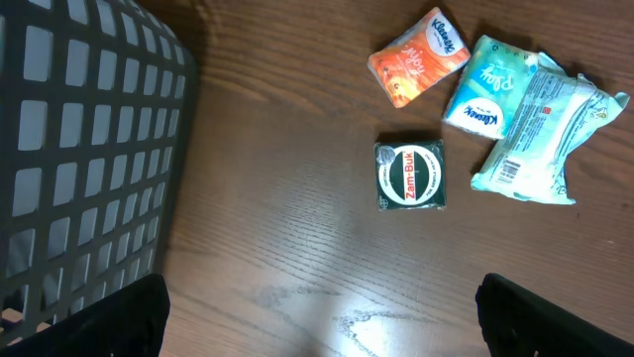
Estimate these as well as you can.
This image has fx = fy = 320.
Question: Distance, the white-green packet at pixel (x=545, y=139) to the orange Kleenex pack at pixel (x=418, y=58), in meters? Round it.
Answer: 0.12

Question: Distance, the green Zam-Buk box at pixel (x=410, y=176) to the teal tissue pack at pixel (x=491, y=88), in meters? Round it.
Answer: 0.10

Question: Distance, the spot at (x=429, y=338) to the spot at (x=390, y=103), in meters? Round it.
Answer: 0.25

Question: Distance, the spot at (x=195, y=315) to the spot at (x=100, y=81), in meters? Round it.
Answer: 0.30

